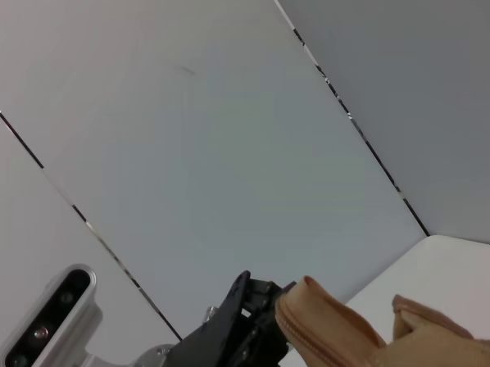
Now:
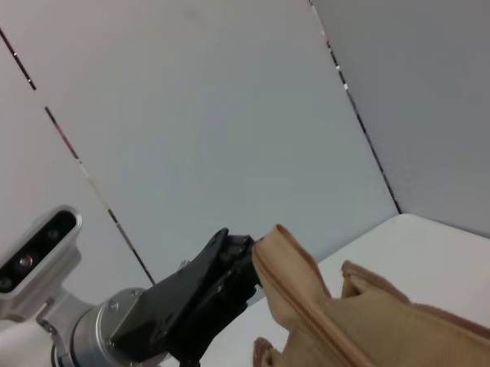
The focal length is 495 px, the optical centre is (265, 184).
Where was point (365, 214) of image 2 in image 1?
[393, 238]
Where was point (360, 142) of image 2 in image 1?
[377, 166]
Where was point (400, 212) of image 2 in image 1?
[427, 234]
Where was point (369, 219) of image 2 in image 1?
[398, 243]
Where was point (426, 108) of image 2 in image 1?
[438, 122]
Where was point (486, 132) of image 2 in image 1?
out of view
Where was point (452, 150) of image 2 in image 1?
[473, 161]
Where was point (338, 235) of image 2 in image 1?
[369, 264]
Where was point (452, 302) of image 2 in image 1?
out of view
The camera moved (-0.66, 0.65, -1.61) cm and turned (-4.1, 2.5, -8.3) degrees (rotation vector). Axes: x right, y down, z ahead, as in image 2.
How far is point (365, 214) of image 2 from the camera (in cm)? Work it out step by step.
In image 1: (393, 238)
Lens distortion: small
Without the rotation = (393, 238) rotated by (4.1, -2.5, 8.3) degrees = (363, 218)
Shift in y = 218 - 214 = 4 px, too small to triangulate
Depth by eye ~ 80.9 cm
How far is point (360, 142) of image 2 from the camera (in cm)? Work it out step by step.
In image 1: (377, 166)
Lens distortion: small
Without the rotation = (377, 166) rotated by (4.1, -2.5, 8.3) degrees = (359, 146)
Shift in y = 146 - 142 = 4 px, too small to triangulate
Depth by eye ~ 78.7 cm
